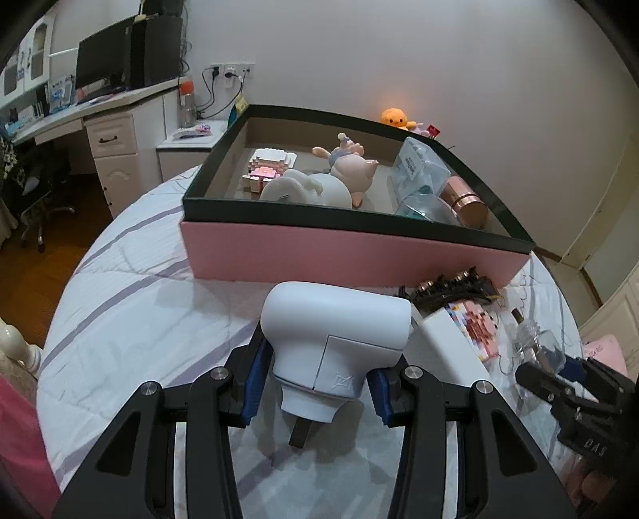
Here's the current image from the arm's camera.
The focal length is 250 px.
The spot at pixel (150, 125) has a depth from the camera of 0.777 m.
Along the camera's viewing axis, the spot at pixel (248, 95) is 1.058 m out.
From the spot at pixel (258, 415) to the spot at pixel (449, 93) it is 1.560 m.
